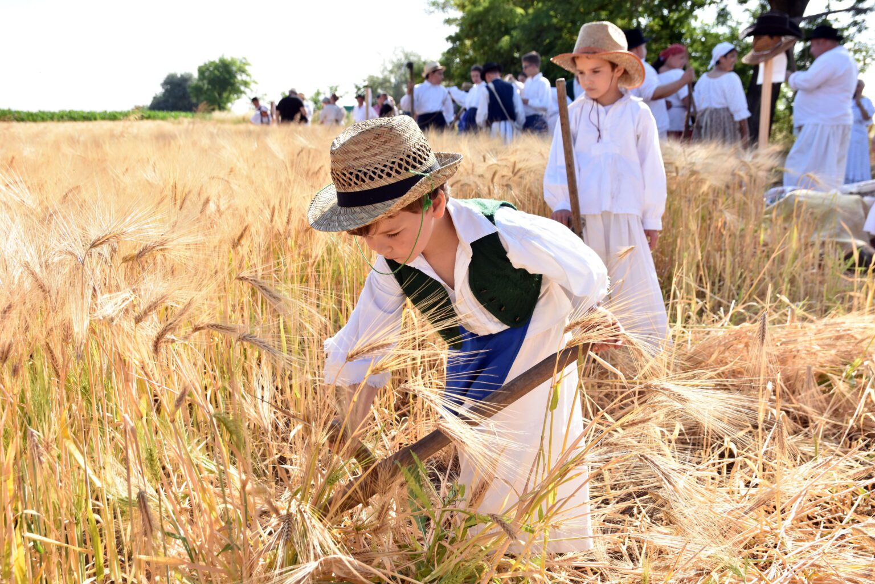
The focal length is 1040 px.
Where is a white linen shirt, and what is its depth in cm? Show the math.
Position in the image: (522, 248)
Opposite edges: (324, 343), (590, 248)
Span in the image = √((590 - 324)² + (343 - 248)²) = 282 px
Real span ≈ 57.6 cm
Distance = focal length × real span / span in the image = 1040 × 57.6 / 282 = 212.4 cm
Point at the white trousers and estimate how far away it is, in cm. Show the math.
Position in the image: (629, 274)
Opposite edges: (605, 211), (655, 344)
Span in the image = √((655 - 605)² + (344 - 211)²) = 142 px
Real span ≈ 45.4 cm
Distance = focal length × real span / span in the image = 1040 × 45.4 / 142 = 332.5 cm
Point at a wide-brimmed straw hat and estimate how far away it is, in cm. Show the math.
Position in the image: (377, 173)
Opposite edges: (307, 215), (428, 144)
Span in the image = √((428 - 307)² + (215 - 144)²) = 140 px
Real span ≈ 26.1 cm
Distance = focal length × real span / span in the image = 1040 × 26.1 / 140 = 193.9 cm
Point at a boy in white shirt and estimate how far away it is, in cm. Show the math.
Position in the image: (471, 291)
Opposite edges: (360, 122), (591, 546)
Span in the image = √((591 - 360)² + (546 - 122)²) = 483 px
Real span ≈ 99.2 cm
Distance = focal length × real span / span in the image = 1040 × 99.2 / 483 = 213.6 cm
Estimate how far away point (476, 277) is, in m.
2.146
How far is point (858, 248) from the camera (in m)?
4.596
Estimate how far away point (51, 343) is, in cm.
186.5
